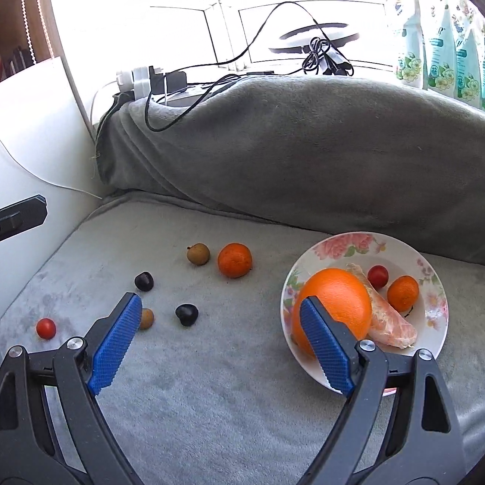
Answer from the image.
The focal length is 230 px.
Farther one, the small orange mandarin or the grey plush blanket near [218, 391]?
the small orange mandarin
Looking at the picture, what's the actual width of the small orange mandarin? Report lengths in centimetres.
approximately 4.1 centimeters
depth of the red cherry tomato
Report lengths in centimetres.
approximately 23.7 centimeters
